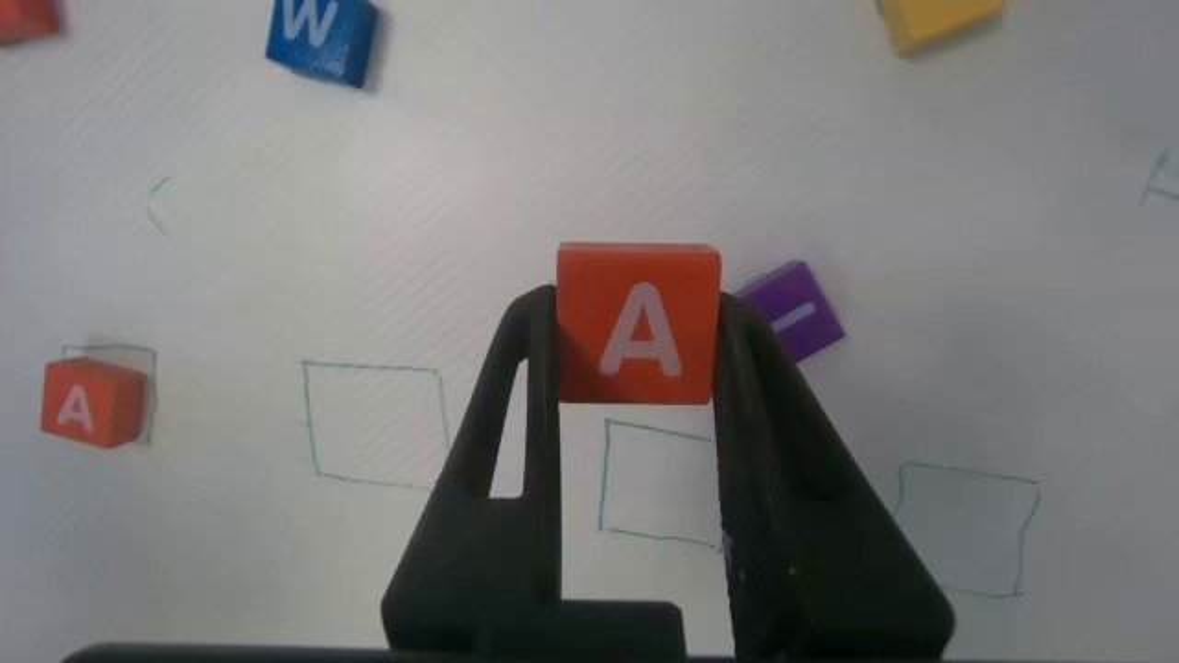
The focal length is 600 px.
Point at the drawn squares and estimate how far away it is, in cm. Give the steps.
Position in the image: (658, 483)
Endpoints: (655, 538), (668, 429)
Size in pixels = sqrt((668 - 655)^2 + (538 - 429)^2) = 110 px
True size: about 4.5 cm
Depth = focal length * true size / size in pixels = 600 * 4.5 / 110 = 24.5 cm
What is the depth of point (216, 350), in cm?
24.1
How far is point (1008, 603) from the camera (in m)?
0.225
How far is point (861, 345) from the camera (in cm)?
21.7
